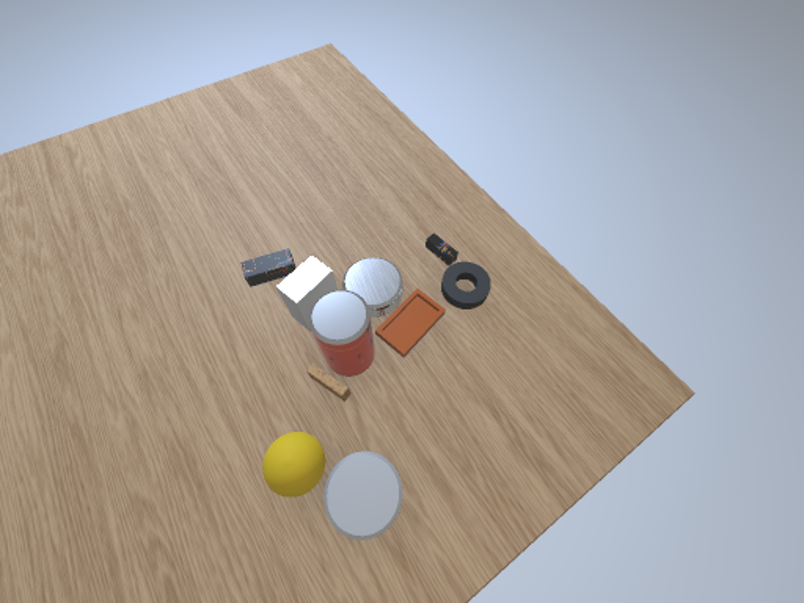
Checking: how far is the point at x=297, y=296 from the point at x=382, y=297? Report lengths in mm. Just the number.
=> 116
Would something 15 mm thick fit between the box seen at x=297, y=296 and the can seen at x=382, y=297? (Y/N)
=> N.
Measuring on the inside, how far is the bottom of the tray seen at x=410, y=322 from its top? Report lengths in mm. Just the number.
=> 8
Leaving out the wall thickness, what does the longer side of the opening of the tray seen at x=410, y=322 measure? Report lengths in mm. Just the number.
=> 77
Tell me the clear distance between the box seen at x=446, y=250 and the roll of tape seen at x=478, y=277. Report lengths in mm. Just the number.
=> 9
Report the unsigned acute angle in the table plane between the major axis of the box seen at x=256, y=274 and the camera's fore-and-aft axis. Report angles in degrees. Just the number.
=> 67
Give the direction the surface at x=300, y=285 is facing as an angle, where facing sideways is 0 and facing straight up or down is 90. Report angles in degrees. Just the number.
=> 89
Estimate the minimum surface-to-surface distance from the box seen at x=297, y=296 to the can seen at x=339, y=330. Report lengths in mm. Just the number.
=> 32
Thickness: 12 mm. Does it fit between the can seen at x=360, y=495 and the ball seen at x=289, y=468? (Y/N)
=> N.
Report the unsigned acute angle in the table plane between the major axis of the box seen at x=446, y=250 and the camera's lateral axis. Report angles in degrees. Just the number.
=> 46
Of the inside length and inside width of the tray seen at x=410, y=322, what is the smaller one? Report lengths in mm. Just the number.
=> 40
